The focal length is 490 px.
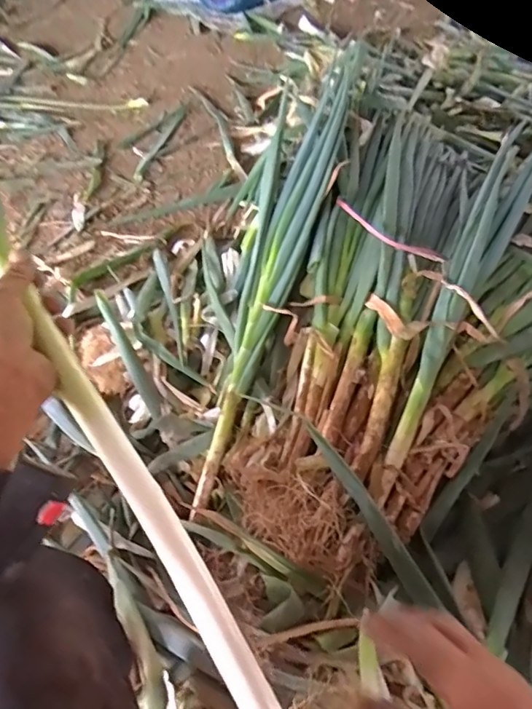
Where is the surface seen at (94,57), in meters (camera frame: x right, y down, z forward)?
(-0.737, -1.278, 2.101)

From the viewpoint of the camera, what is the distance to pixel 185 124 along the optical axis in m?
1.71

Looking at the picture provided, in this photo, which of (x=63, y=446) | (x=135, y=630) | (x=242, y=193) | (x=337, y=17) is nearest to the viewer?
(x=135, y=630)

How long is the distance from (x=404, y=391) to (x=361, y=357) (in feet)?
0.30

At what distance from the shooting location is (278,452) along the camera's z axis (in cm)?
78.6

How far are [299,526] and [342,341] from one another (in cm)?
33.0

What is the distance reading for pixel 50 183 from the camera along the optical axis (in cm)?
151.1

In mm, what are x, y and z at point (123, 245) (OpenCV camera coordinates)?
(-374, -286, 1285)

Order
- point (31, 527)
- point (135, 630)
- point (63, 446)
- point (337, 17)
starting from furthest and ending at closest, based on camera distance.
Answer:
1. point (337, 17)
2. point (63, 446)
3. point (135, 630)
4. point (31, 527)

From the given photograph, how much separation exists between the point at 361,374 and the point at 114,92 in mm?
1757

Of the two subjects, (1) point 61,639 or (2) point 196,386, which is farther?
(2) point 196,386

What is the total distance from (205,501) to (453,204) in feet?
2.66

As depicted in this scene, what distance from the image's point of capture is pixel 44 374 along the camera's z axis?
0.33 meters

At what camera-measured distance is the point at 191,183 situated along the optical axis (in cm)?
148.6

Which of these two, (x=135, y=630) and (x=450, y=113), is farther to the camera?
(x=450, y=113)

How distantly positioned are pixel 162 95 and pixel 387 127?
1.07m

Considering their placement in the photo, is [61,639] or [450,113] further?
[450,113]

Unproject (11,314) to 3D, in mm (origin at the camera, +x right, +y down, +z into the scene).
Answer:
(-168, -27, 323)

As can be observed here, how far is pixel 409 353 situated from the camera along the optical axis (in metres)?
0.83

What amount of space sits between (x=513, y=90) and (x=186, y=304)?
58.79 inches

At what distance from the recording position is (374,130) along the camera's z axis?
1.14 meters

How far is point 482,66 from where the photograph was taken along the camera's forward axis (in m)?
1.82

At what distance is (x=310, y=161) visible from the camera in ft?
3.28
